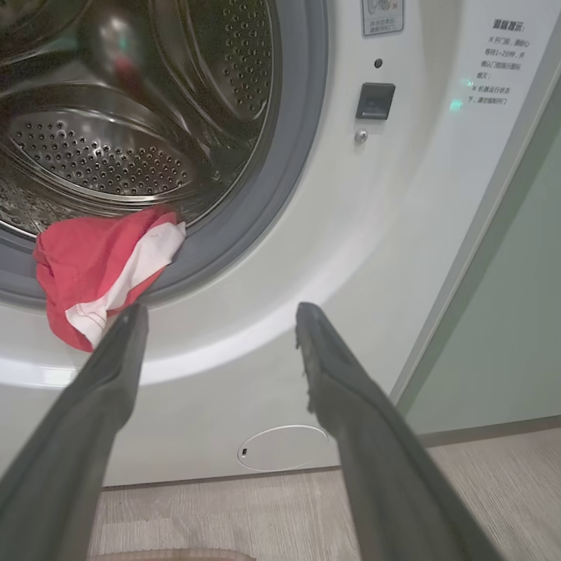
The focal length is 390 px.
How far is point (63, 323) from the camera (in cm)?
27.6
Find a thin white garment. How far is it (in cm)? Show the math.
Location: (157, 246)
Endpoints: (78, 330), (173, 224)
Size in the image = sqrt((173 - 78)^2 + (330 - 224)^2) = 142 px
True size: about 10.7 cm
Depth = focal length * true size / size in the image = 390 * 10.7 / 142 = 29.4 cm
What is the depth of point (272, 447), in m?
0.454
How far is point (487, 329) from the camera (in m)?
0.379
